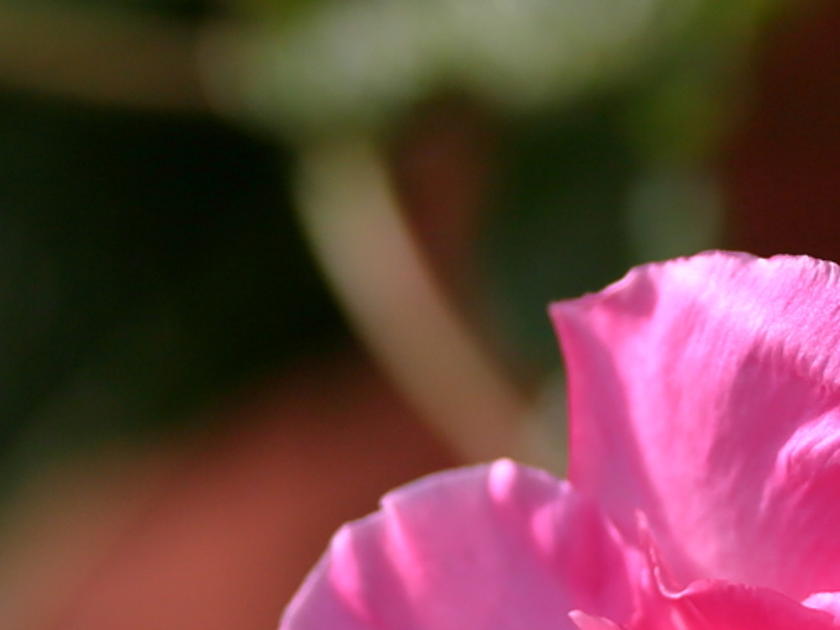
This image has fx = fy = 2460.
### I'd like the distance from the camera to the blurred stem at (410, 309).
0.318 m

